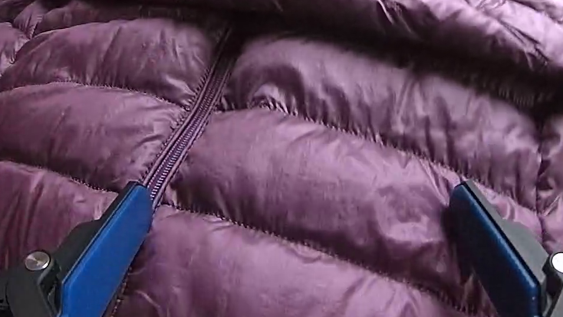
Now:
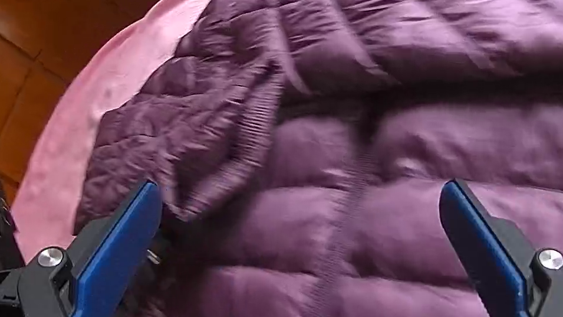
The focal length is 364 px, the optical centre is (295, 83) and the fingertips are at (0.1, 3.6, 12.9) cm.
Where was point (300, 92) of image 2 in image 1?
out of view
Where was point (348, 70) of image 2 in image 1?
out of view
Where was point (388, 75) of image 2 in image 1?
out of view
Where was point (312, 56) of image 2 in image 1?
out of view
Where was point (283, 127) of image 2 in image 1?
[133, 23]
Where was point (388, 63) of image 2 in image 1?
out of view
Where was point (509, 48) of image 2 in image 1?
[420, 9]
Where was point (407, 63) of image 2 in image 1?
out of view
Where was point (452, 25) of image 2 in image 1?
out of view
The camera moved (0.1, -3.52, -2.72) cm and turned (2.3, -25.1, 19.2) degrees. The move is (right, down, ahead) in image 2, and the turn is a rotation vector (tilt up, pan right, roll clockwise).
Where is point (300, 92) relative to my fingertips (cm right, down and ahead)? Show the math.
In image 1: out of view, so can't triangulate
Estimated depth ≈ 20.2 cm
Right of the camera = (x − centre x) × depth ÷ focal length = (300 − 295) × 20.2 ÷ 364 = 0.3 cm
Down from the camera = (y − centre y) × depth ÷ focal length = (92 − 83) × 20.2 ÷ 364 = 0.5 cm
Offset = (right, down, depth) − fingertips = (0.3, 0.5, 20.2) − (0.1, 3.6, 12.9) = (0.2, -3.1, 7.3) cm
Is that point where the fingertips would close? no
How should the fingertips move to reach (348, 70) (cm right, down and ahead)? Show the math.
In image 1: out of view, so can't triangulate
Estimated depth ≈ 18.3 cm
Right of the camera = (x − centre x) × depth ÷ focal length = (348 − 295) × 18.3 ÷ 364 = 2.7 cm
Down from the camera = (y − centre y) × depth ÷ focal length = (70 − 83) × 18.3 ÷ 364 = -0.7 cm
Offset = (right, down, depth) − fingertips = (2.7, -0.7, 18.3) − (0.1, 3.6, 12.9) = (2.6, -4.3, 5.4) cm
Is that point where the fingertips would close? no
